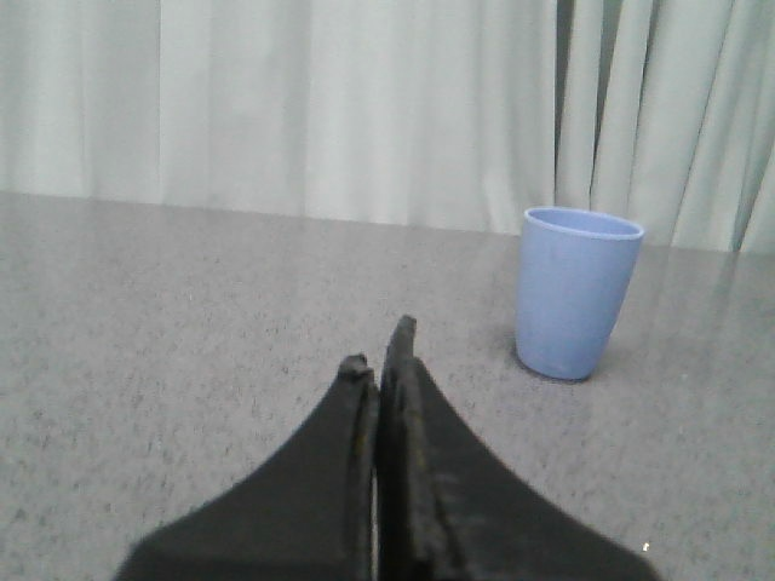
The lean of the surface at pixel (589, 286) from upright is 6 degrees.
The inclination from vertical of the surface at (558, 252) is 4 degrees.
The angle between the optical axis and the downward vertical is 70 degrees.
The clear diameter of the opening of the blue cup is 73 mm.
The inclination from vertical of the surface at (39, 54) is 1 degree.
